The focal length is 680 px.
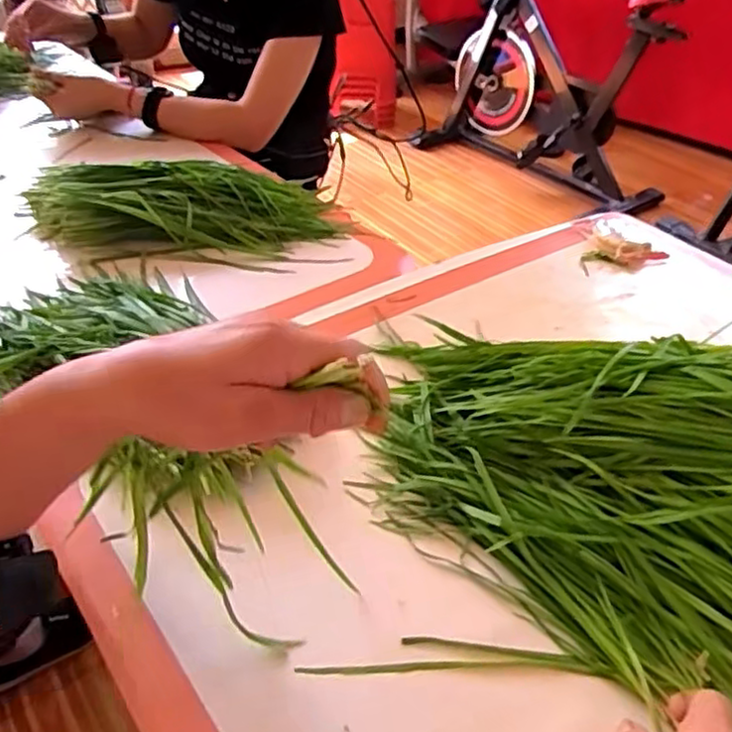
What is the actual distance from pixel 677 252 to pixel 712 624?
20.93 inches

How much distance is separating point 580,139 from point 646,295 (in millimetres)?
2008

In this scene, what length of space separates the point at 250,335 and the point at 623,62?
245.6 cm

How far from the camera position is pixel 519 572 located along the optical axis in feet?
1.522

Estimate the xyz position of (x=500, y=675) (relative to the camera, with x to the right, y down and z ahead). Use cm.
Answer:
(8.2, 18.8, 41.2)

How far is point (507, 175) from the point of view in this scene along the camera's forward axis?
2735 mm

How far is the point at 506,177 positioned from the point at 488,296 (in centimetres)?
217.0

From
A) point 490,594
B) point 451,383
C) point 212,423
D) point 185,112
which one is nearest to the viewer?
point 212,423

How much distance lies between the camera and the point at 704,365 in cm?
50.3

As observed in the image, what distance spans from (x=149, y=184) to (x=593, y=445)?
1.865ft

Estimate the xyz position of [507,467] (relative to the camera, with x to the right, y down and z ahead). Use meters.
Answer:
(0.109, 0.079, 0.524)

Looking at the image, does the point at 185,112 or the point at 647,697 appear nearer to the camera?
the point at 647,697

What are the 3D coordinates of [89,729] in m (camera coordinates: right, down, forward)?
(-0.419, 0.552, 1.043)

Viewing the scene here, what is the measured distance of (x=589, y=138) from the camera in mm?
2552

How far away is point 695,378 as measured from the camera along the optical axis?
496 mm

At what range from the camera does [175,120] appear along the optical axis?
1.018m

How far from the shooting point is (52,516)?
0.460 metres

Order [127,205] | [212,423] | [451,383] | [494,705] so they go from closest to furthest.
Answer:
[212,423] → [494,705] → [451,383] → [127,205]

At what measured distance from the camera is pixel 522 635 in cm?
43.6

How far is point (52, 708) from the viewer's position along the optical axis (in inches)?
41.67

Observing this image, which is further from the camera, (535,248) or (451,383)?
(535,248)

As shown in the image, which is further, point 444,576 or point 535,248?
point 535,248

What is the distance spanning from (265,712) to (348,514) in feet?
0.486
